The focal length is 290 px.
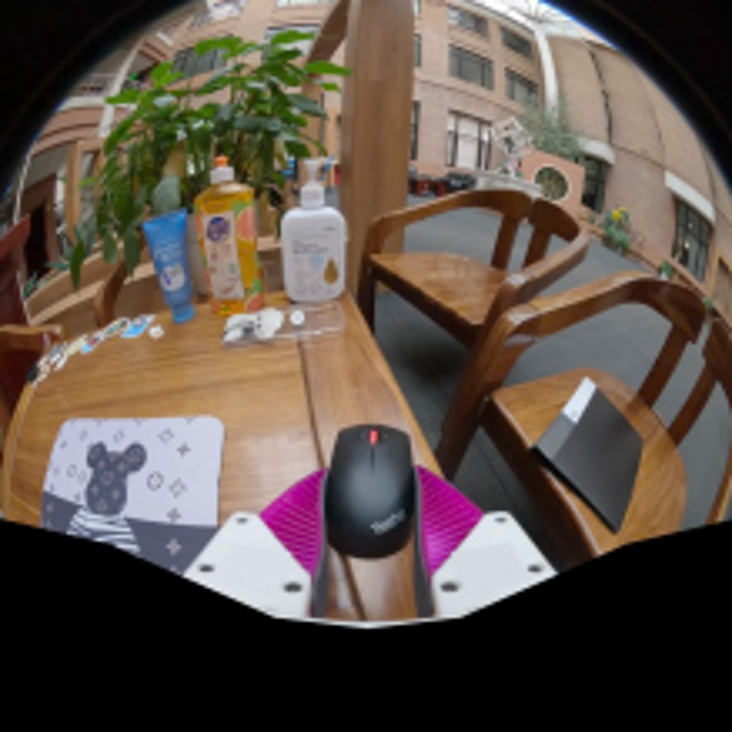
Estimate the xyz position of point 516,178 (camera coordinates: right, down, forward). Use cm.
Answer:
(276.8, -344.7, 400.7)

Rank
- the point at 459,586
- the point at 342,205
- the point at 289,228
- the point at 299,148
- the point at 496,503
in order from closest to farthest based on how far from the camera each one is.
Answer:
1. the point at 459,586
2. the point at 289,228
3. the point at 299,148
4. the point at 496,503
5. the point at 342,205

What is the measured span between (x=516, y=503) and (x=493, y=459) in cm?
17.2

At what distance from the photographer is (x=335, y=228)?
0.343 metres

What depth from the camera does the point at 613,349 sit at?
1400 millimetres

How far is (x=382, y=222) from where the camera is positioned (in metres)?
0.982

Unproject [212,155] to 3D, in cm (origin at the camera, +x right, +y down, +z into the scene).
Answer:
(-37.0, -50.2, 48.1)

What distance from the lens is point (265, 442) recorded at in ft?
0.733

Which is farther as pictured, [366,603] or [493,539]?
[366,603]

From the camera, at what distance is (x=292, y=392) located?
26.9cm

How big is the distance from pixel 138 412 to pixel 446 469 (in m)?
0.687

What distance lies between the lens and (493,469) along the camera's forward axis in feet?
2.668

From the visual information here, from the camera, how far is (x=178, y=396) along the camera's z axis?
0.837 ft

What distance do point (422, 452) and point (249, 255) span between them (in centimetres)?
31.0

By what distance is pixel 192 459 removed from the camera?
20.0 cm

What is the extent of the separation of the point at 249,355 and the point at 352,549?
0.798 feet

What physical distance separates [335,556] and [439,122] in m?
7.785

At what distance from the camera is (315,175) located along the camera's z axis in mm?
314

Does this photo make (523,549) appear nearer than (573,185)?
Yes

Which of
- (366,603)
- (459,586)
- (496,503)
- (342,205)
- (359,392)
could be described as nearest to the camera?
(459,586)

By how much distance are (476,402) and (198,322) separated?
1.664 ft

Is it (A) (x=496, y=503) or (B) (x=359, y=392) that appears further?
(A) (x=496, y=503)

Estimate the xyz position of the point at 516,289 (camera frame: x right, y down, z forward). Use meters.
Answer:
(0.335, -0.171, 0.575)
